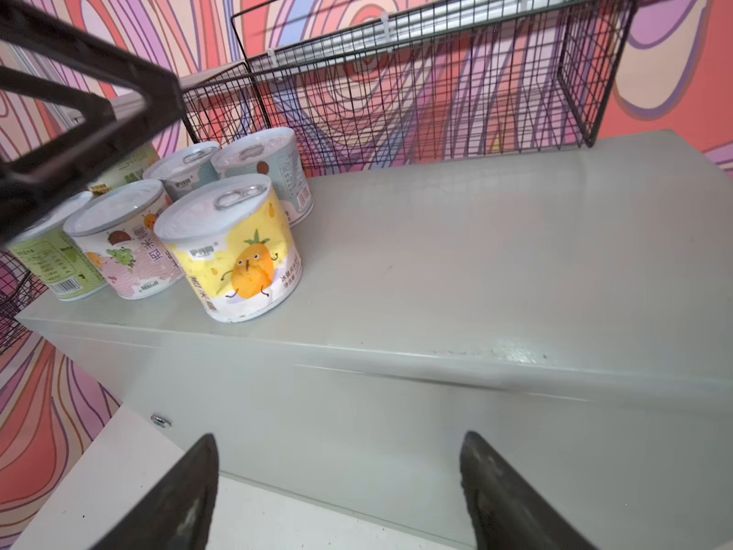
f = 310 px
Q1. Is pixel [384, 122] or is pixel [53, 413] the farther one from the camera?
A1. It's pixel [53, 413].

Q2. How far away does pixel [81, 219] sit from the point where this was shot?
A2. It's roughly 0.211 m from the lens.

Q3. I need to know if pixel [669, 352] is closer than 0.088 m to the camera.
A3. no

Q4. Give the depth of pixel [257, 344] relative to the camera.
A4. 0.180 m, roughly.

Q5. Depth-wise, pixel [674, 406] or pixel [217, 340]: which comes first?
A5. Closer: pixel [674, 406]

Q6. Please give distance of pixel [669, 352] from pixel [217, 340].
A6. Looks like 0.221 m.

